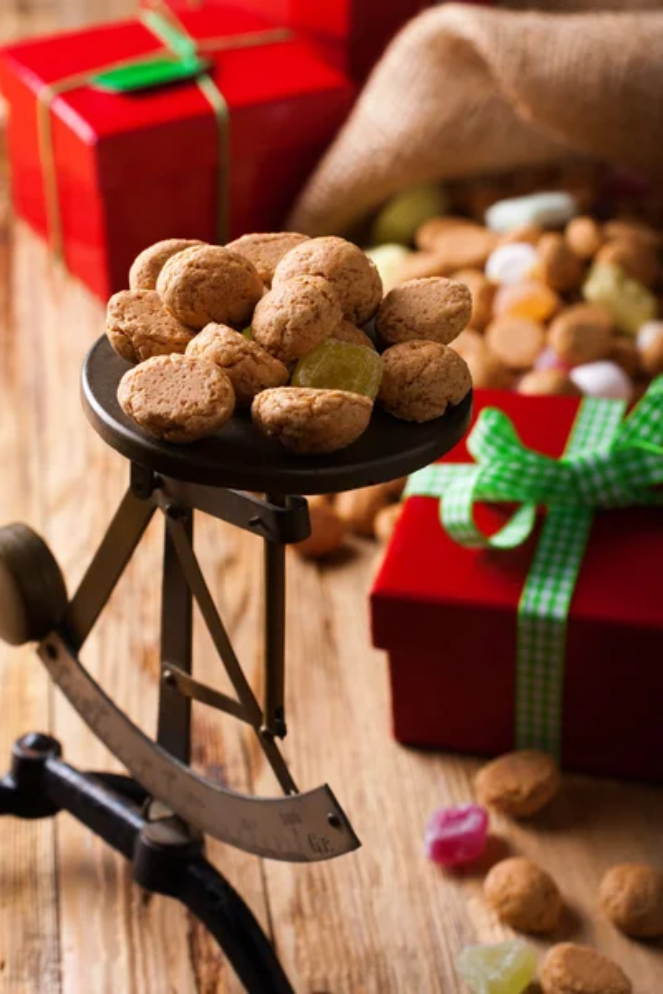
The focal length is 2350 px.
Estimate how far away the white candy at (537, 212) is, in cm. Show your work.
Opposite edges: (484, 218), (578, 205)
True size ≈ 3.5 cm
Size in the image = sqrt((578 - 484)^2 + (218 - 205)^2) = 95 px
Depth = focal length * true size / size in the image = 2350 * 3.5 / 95 = 86.6 cm
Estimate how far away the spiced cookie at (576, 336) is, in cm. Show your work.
Opposite edges: (547, 336), (613, 336)
True size ≈ 2.2 cm
Size in the image = 613 - 547 = 66 px
Depth = focal length * true size / size in the image = 2350 * 2.2 / 66 = 78.3 cm
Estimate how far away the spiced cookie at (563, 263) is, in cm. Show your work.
Opposite edges: (559, 232), (559, 294)
True size ≈ 2.2 cm
Size in the image = 294 - 232 = 62 px
Depth = focal length * true size / size in the image = 2350 * 2.2 / 62 = 83.4 cm
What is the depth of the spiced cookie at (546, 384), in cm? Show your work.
Opposite edges: (517, 387), (574, 386)
True size ≈ 1.9 cm
Size in the image = sqrt((574 - 517)^2 + (387 - 386)^2) = 57 px
Depth = focal length * true size / size in the image = 2350 * 1.9 / 57 = 78.3 cm
